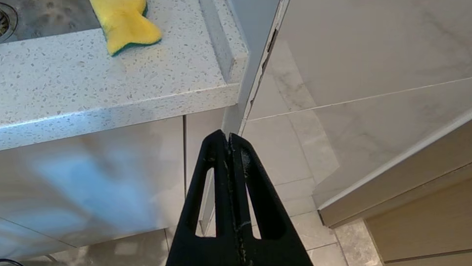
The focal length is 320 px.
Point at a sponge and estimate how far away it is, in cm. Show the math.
Pixel: (124, 12)
Edge pixels: (99, 22), (146, 5)
Apparent span = sqrt((146 - 99)^2 + (22 - 5)^2) = 50 px
Physical span: about 5.4 cm
Depth = focal length * physical span / apparent span = 320 * 5.4 / 50 = 34.6 cm
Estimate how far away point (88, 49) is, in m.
0.33
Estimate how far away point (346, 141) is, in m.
0.53
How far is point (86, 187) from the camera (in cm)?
53.7
